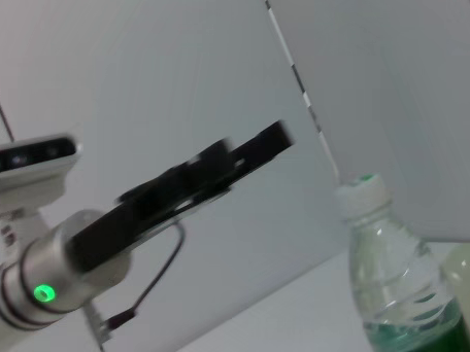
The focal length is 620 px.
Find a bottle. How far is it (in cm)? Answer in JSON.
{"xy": [407, 305], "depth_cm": 36.8}
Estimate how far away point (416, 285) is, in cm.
37.2
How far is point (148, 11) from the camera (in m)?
0.90
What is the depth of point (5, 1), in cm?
81.7
